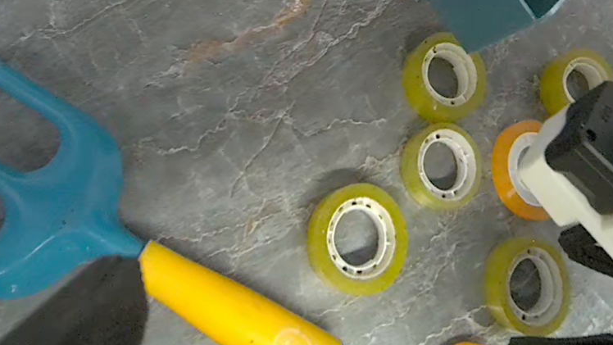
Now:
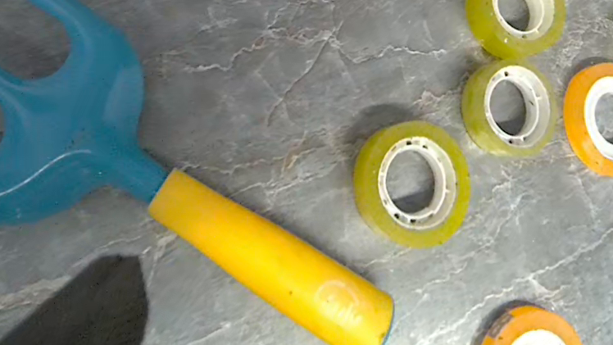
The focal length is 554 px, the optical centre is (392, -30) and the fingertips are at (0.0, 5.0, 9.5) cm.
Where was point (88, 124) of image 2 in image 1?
[76, 206]
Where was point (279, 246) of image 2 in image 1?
[241, 301]
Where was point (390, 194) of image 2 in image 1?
[339, 250]
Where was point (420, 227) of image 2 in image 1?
[364, 277]
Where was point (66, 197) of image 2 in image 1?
[57, 272]
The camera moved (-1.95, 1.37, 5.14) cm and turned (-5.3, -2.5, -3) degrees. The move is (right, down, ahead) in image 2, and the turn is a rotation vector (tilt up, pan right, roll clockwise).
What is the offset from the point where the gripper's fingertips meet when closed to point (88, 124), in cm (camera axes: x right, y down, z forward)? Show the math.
Match in image 1: (76, 206)
Lens distortion: small
Without the rotation = (76, 206) rotated by (5.3, 2.5, 3) degrees = (107, 128)
Disparity in x = 107 - 88 = 19 px
Pixels from centre = 107 - 392 = -285 px
Depth = (focal length * move right - pixels from centre * move ahead) / disparity = (554 * (-1.95) - (-285) * 5.14) / 19 = (-1080.3 - (-1464.9)) / 19 = 384.6 / 19 = 20.2 cm
Right of the camera: about -11.1 cm
Down from the camera: about 5.3 cm
From the fingertips = (right, down, depth) - fingertips = (-11.1, 5.3, 20.2) - (0.0, 5.0, 9.5) = (-11.1, 0.3, 10.7) cm
If I closed now, would that point be between the fingertips? no
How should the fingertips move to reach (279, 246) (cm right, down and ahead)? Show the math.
Match in image 1: (241, 301)
Lens distortion: small, but non-square pixels can throw off triangulation
Estimated depth: about 21.0 cm
Right of the camera: about -4.3 cm
Down from the camera: about 9.8 cm
From the fingertips = (right, down, depth) - fingertips = (-4.3, 9.8, 21.0) - (0.0, 5.0, 9.5) = (-4.3, 4.8, 11.5) cm
If I closed now, would that point be between the fingertips? no
